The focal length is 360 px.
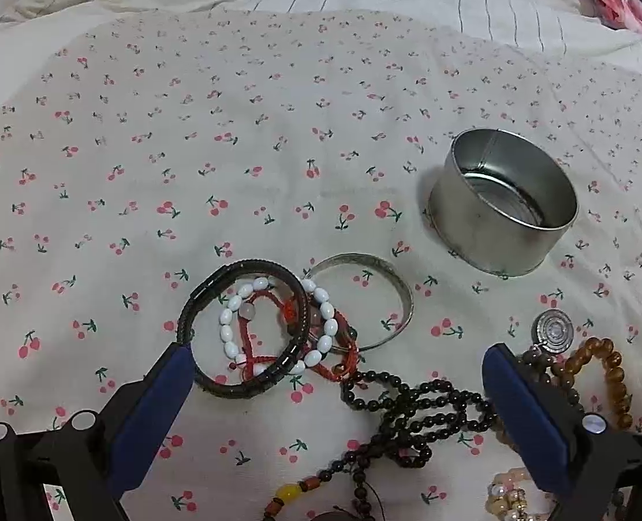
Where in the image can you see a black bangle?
(245, 325)

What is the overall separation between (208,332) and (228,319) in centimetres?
1.4

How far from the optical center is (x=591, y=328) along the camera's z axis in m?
0.181

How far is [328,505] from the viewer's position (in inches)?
5.41

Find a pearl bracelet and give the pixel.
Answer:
[512,503]

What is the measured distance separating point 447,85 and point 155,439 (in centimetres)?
40.2

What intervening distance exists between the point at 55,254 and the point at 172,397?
15.0 cm

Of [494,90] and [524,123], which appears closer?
[524,123]

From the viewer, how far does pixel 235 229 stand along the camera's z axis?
0.222 metres

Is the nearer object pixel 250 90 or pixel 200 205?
pixel 200 205

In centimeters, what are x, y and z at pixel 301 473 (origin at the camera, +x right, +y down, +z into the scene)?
(-1.0, 10.1, 14.8)

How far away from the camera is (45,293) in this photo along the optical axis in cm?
15.6

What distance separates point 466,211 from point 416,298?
60 mm

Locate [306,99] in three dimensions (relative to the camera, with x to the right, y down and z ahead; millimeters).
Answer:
(-14, -140, 288)

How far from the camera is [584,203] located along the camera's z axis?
0.241 meters

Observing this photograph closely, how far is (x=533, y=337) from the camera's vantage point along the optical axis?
18.6 cm

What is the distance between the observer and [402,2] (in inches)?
18.42

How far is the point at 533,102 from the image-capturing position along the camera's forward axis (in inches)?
13.36

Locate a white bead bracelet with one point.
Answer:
(280,325)

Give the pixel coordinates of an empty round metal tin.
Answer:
(501, 207)

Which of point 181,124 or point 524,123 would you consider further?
point 524,123

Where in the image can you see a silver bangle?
(366, 300)
